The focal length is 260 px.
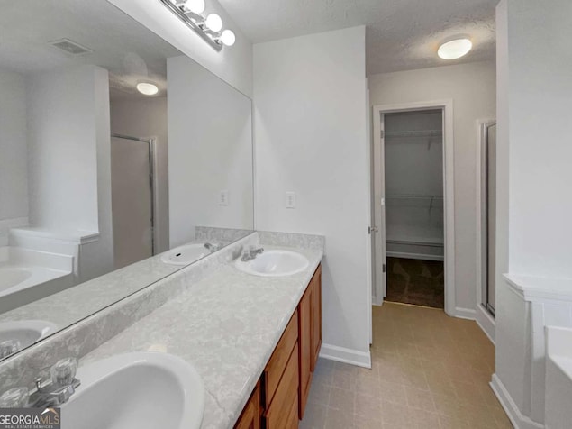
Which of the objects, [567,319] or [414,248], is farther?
[414,248]

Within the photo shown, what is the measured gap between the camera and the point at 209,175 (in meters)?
1.70

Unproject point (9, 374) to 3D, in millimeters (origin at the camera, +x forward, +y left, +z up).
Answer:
(593, 636, -368)

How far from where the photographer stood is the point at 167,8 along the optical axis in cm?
119

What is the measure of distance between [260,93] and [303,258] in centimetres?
134

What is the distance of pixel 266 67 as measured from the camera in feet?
6.68

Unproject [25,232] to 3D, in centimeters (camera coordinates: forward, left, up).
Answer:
(72, 72, -5)

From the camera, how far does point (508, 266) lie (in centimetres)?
153

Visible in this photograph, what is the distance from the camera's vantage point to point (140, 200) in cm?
113

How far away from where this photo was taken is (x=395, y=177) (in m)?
4.41

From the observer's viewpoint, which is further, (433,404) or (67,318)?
(433,404)

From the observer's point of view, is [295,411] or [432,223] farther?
[432,223]

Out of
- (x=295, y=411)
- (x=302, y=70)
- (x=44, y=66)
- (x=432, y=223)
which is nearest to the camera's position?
(x=44, y=66)

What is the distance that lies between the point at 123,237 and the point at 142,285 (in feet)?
0.68

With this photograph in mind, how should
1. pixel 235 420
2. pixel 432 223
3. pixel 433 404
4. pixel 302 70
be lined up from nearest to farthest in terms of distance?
1. pixel 235 420
2. pixel 433 404
3. pixel 302 70
4. pixel 432 223

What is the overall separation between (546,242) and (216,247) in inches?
76.0

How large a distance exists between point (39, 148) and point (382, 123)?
2.80 metres

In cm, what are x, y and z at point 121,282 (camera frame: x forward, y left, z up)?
(98, 63, -26)

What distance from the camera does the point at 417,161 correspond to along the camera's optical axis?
4253 mm

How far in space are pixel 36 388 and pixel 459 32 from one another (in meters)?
2.91

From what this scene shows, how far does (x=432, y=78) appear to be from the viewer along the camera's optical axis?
8.23 feet

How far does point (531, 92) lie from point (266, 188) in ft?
5.72

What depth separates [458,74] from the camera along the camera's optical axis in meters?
2.44
